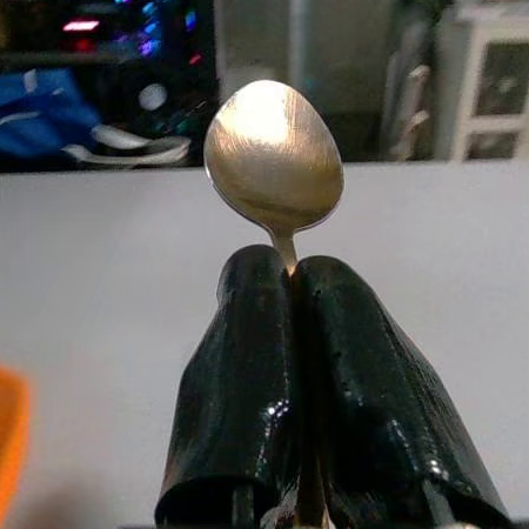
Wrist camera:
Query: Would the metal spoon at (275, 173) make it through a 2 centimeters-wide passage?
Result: Nope
